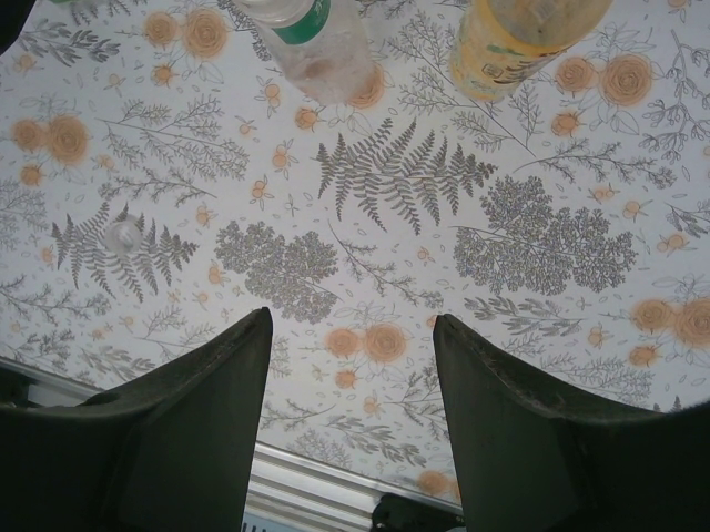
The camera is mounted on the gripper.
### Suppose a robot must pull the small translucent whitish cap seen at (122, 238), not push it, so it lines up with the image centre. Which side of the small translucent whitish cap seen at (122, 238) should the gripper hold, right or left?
right

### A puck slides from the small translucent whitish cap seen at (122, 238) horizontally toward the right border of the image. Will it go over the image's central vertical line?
yes

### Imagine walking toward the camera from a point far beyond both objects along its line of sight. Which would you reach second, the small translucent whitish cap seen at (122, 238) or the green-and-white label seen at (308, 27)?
the green-and-white label

